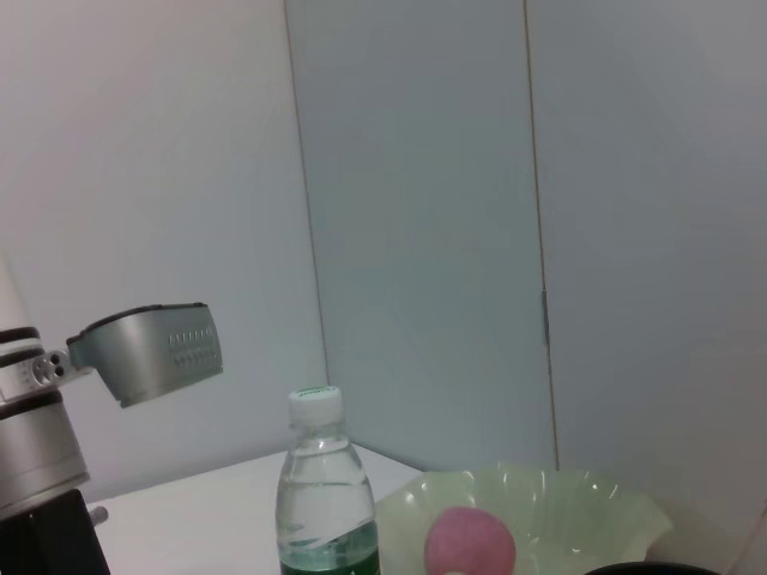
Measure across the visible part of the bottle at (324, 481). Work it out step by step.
True span ≈ 5.1 cm
Opposite edges: (280, 485), (367, 479)
Apparent span = sqrt((367 - 280)^2 + (485 - 479)^2) = 87 px
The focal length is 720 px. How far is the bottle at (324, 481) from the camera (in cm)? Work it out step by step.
Distance = focal length * true span / apparent span = 720 * 5.1 / 87 = 42.2 cm
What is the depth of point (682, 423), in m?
0.531
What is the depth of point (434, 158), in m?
0.726
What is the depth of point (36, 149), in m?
0.776
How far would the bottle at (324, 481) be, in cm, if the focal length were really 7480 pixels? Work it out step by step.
Distance = focal length * true span / apparent span = 7480 * 5.1 / 87 = 438.5 cm
